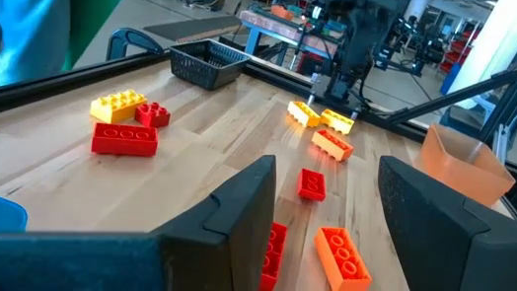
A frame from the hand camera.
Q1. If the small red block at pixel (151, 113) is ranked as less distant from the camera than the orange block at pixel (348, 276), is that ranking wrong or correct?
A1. wrong

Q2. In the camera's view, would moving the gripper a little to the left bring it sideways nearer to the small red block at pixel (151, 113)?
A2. yes

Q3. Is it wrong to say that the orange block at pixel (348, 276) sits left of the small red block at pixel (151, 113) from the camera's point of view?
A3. yes

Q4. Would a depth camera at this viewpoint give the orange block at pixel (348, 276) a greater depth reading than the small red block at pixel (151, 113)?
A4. no

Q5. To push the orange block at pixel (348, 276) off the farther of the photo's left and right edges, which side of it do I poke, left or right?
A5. right

